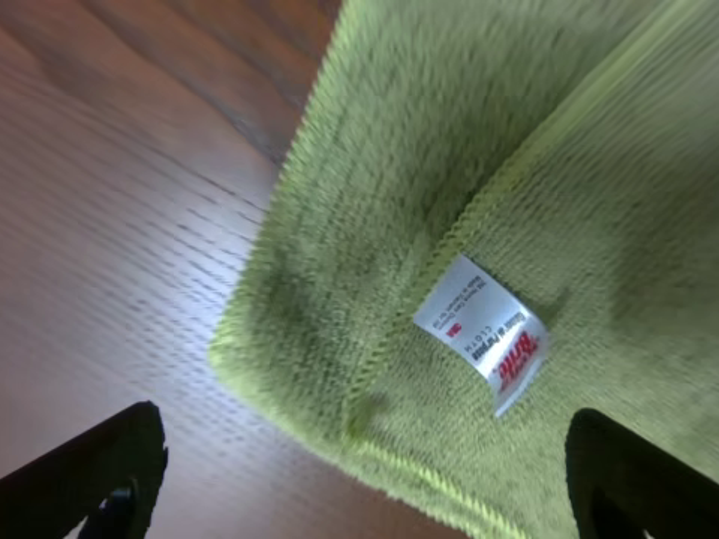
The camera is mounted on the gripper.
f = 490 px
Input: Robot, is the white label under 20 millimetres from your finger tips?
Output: no
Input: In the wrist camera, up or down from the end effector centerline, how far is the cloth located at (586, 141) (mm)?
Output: up: 51
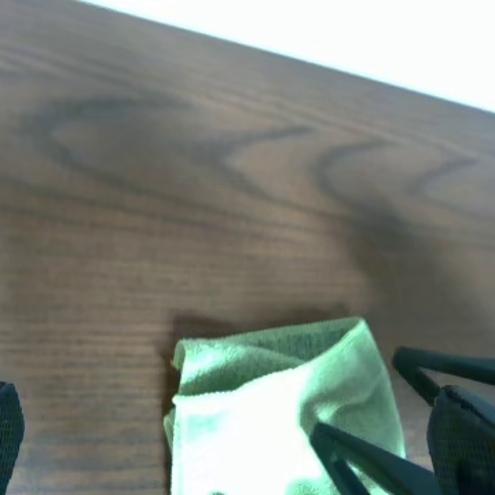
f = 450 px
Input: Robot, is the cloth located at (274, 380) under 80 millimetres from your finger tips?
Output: no
